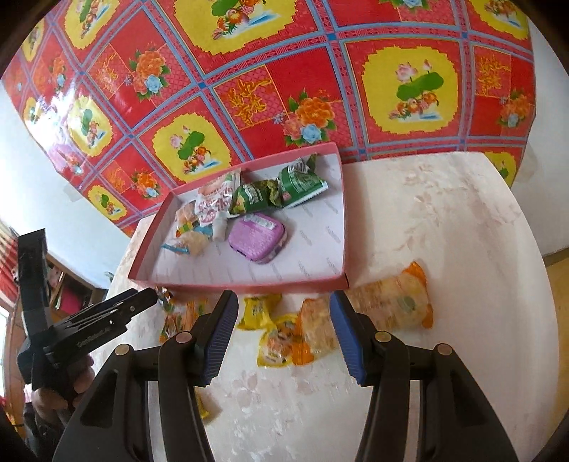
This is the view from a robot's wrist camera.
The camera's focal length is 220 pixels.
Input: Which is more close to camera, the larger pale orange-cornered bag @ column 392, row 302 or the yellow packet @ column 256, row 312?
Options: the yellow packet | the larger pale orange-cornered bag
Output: the larger pale orange-cornered bag
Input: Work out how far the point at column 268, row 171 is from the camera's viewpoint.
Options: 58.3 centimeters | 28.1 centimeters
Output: 28.1 centimeters
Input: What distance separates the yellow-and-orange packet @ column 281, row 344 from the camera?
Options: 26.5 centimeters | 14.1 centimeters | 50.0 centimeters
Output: 14.1 centimeters
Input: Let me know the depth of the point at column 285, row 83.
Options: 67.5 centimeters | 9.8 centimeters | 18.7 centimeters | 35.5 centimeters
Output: 18.7 centimeters
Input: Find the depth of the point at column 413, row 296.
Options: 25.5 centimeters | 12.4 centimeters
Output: 12.4 centimeters
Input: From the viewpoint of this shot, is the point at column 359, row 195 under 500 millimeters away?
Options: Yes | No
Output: Yes
